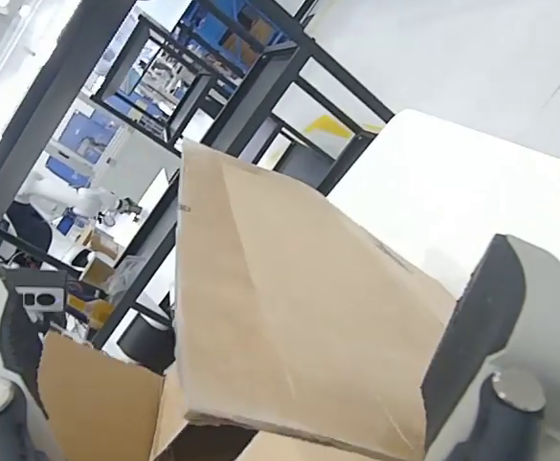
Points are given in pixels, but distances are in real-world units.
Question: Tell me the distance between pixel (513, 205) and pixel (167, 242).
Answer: It's about 60.2 centimeters.

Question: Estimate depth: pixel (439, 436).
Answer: That's 7.9 centimeters.

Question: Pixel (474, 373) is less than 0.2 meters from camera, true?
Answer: Yes

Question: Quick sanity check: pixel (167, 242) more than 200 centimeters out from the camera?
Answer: No

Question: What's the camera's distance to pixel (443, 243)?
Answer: Somewhere near 48.3 centimeters.

